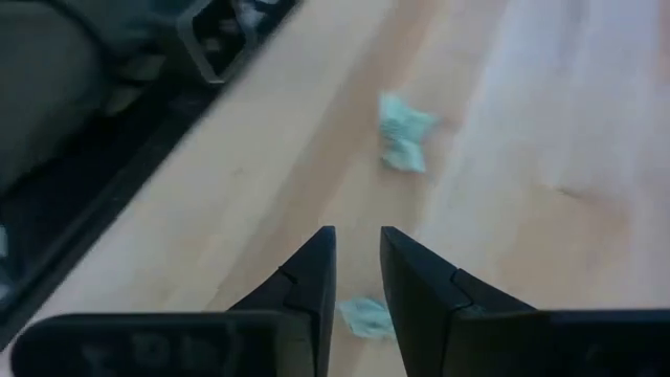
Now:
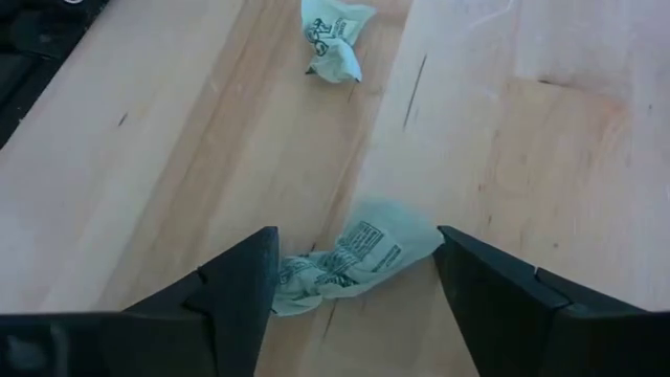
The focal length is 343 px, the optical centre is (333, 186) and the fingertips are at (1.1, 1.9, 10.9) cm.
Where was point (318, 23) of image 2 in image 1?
[392, 122]
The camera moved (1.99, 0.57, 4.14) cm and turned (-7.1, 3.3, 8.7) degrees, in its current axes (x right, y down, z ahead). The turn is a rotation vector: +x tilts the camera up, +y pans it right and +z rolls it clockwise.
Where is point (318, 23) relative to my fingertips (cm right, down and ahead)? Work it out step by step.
Match in image 1: (392, 122)
Lens distortion: small
Without the rotation = (392, 122) rotated by (7.1, -3.3, -8.7) degrees = (360, 71)
Shift in y = 71 − 23 = 48 px
Pixels from centre = 71 − 186 = -115 px
Depth = (focal length × move down − pixels from centre × move ahead) / shift = (343 × 0.57 − (-115) × 4.14) / 48 = (195.51 − (-476.1)) / 48 = 671.61 / 48 = 14.0 cm
Right of the camera = (x − centre x) × depth / focal length = (318 − 333) × 14.0 / 343 = -0.6 cm
Down from the camera = (y − centre y) × depth / focal length = (23 − 186) × 14.0 / 343 = -6.7 cm
Offset = (right, down, depth) − fingertips = (-0.6, -6.7, 14.0) − (1.1, 1.9, 10.9) = (-1.7, -8.6, 3.1) cm
Between the fingers? no
